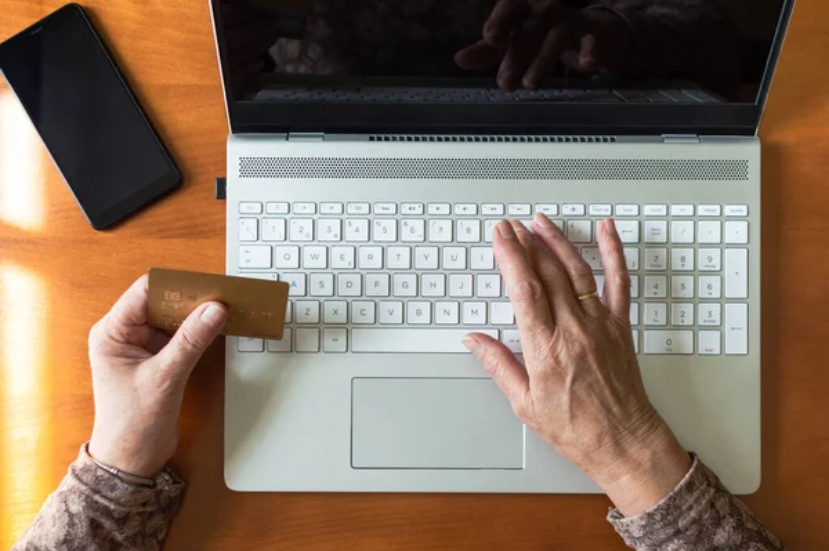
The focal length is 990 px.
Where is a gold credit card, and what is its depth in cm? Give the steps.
Position in the image: (227, 290)
Edge pixels: (149, 293), (285, 310)
Apparent size = √((285 − 149)² + (310 − 293)²) = 137 px
Real size ≈ 8.7 cm
Depth = focal length × real size / apparent size = 990 × 8.7 / 137 = 62.9 cm
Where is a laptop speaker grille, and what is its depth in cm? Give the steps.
Position in the image: (488, 170)
Edge pixels: (239, 166), (745, 170)
Apparent size = √((745 − 239)² + (170 − 166)²) = 506 px
Real size ≈ 33.7 cm
Depth = focal length × real size / apparent size = 990 × 33.7 / 506 = 65.9 cm
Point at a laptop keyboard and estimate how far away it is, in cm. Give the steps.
Position in the image: (464, 285)
Edge pixels: (241, 272), (746, 276)
Apparent size = √((746 − 241)² + (276 − 272)²) = 505 px
Real size ≈ 33.5 cm
Depth = focal length × real size / apparent size = 990 × 33.5 / 505 = 65.7 cm
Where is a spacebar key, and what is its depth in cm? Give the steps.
Position in the image: (411, 340)
Edge pixels: (351, 341), (496, 339)
Apparent size = √((496 − 351)² + (341 − 339)²) = 145 px
Real size ≈ 9.6 cm
Depth = focal length × real size / apparent size = 990 × 9.6 / 145 = 65.5 cm
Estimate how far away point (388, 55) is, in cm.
61.2
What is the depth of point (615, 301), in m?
0.63
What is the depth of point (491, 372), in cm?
63.4
